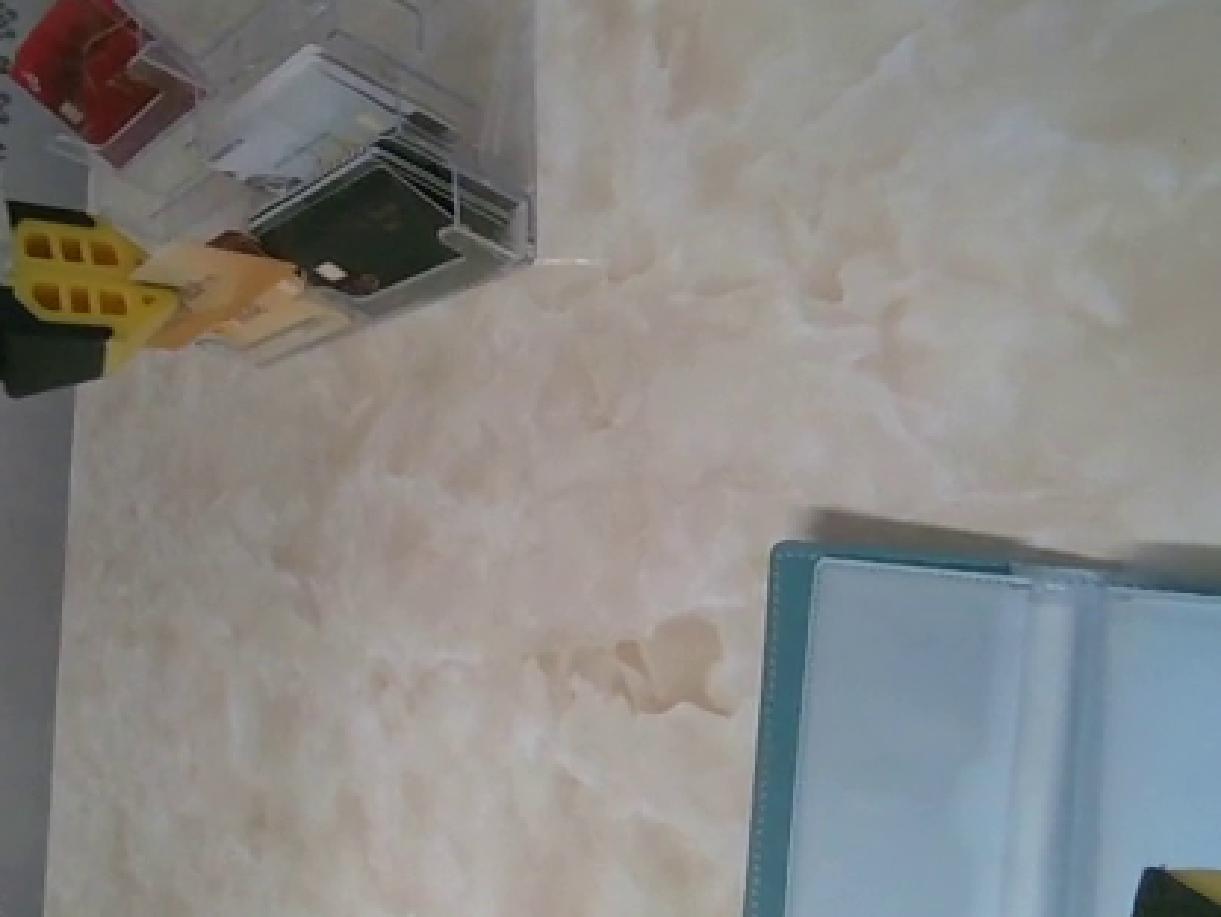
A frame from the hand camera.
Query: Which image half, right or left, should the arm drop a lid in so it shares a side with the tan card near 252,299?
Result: Left.
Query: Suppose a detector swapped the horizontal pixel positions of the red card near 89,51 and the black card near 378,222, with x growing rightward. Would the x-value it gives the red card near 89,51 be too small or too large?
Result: Too large.
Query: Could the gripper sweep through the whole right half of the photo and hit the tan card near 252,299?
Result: No.
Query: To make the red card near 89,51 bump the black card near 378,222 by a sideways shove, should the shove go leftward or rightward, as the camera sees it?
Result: Rightward.
